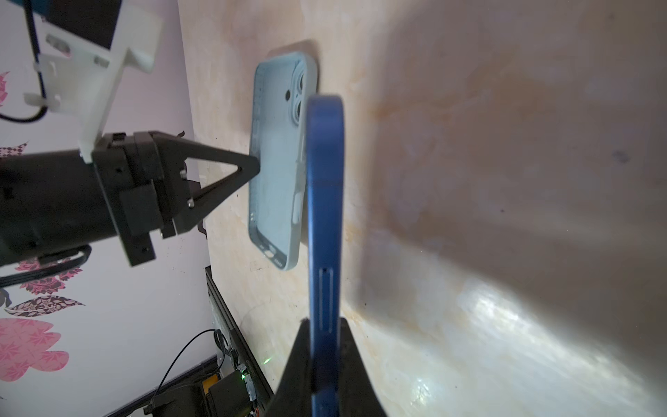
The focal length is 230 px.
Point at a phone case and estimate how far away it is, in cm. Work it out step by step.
Position in the image: (286, 75)
Opposite edges: (266, 256), (288, 54)
Size in pixels = √((288 − 266)² + (256 − 54)²) = 203 px
Real size ≈ 15.6 cm
Depth = focal length × real size / size in pixels = 230 × 15.6 / 203 = 17.7 cm
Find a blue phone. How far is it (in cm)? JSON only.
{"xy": [323, 353], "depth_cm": 6.7}
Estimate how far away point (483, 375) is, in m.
0.102
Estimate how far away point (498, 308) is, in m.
0.094
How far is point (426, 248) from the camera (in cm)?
11.4
